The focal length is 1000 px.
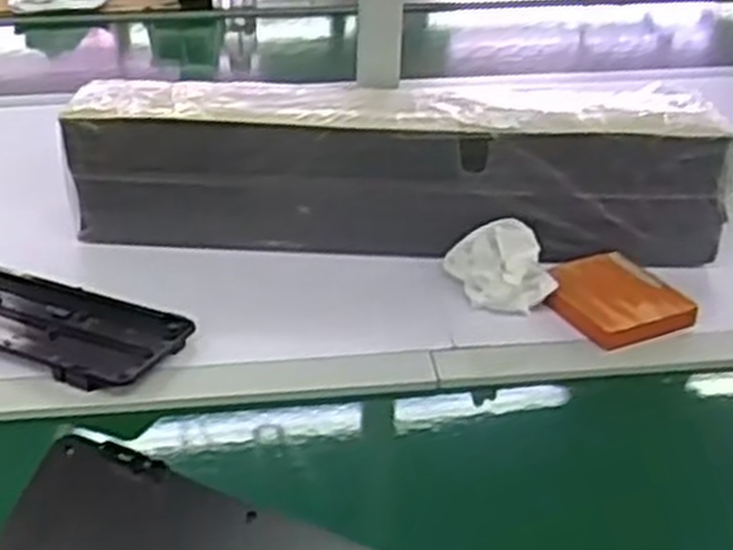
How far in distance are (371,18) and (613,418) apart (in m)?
0.46

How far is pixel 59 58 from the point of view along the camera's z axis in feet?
5.89

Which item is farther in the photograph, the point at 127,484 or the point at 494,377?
the point at 494,377

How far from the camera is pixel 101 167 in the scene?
93.6cm

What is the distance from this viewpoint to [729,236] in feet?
3.12

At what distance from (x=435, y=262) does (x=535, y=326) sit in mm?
139

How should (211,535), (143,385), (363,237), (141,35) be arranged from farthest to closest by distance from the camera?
(141,35) → (363,237) → (143,385) → (211,535)

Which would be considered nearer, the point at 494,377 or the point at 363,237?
the point at 494,377

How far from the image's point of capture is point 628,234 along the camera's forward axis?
3.078 feet

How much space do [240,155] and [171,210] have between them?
8.9 centimetres

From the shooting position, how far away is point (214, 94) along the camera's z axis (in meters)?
0.96

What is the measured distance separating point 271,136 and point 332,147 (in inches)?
2.30

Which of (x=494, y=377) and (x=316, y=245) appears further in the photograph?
(x=316, y=245)

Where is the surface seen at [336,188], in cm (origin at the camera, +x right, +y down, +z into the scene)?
(-2.9, -8.2, 94.4)

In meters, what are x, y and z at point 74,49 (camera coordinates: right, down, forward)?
(-0.533, -0.413, 1.791)

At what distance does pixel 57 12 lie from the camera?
69.07 inches

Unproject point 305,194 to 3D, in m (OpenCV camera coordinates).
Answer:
(-0.058, -0.078, 0.948)

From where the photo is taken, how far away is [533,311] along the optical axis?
2.868 ft

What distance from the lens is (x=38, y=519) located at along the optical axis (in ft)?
1.68

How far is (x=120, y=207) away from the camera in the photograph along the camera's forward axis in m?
0.95

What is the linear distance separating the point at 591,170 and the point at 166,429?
1.457ft

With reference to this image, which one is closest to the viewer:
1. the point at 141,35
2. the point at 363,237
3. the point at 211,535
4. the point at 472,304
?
the point at 211,535

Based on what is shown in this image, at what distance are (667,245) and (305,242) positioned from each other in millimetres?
343
